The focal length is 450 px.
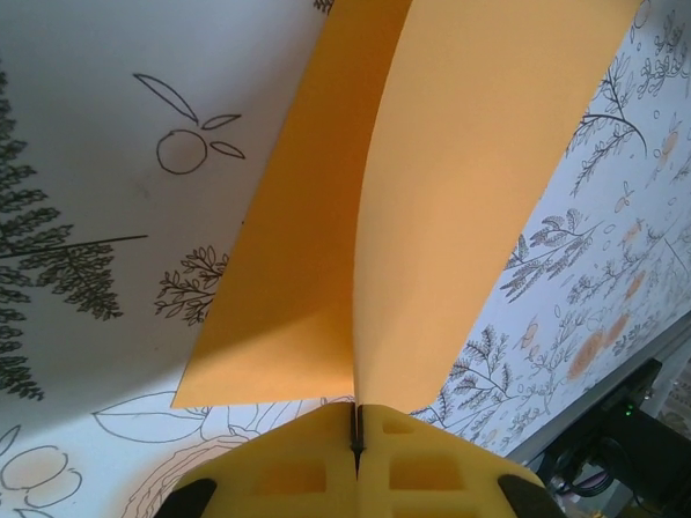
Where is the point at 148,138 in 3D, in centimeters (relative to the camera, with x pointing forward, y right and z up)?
(7.3, -3.2, 2.0)

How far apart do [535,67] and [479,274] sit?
5.8 centimetres

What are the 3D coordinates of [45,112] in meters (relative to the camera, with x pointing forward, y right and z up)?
(0.063, -0.042, 0.021)

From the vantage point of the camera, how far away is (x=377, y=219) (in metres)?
0.098

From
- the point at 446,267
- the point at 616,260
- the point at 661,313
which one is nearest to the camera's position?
the point at 446,267

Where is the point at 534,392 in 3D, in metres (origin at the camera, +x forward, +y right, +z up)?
(0.257, 0.109, -0.077)

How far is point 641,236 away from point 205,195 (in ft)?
0.850

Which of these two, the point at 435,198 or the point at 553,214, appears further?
the point at 553,214

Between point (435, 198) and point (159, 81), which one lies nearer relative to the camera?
point (159, 81)

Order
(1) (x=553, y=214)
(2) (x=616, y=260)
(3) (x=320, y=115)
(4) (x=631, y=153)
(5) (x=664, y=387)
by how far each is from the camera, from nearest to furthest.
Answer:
1. (3) (x=320, y=115)
2. (1) (x=553, y=214)
3. (4) (x=631, y=153)
4. (2) (x=616, y=260)
5. (5) (x=664, y=387)

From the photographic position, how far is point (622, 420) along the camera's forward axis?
1.249 ft

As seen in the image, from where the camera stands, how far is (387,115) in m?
0.090

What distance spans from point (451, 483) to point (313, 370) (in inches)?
2.17

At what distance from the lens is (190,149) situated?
0.078m

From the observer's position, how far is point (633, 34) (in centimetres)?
15.3

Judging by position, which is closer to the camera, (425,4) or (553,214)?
(425,4)

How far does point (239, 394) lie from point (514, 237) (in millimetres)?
93

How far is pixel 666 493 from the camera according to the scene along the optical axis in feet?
1.116

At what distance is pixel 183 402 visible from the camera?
101 mm

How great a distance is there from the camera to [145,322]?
3.42 inches

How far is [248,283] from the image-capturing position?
0.098 metres

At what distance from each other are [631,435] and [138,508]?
40.1 cm
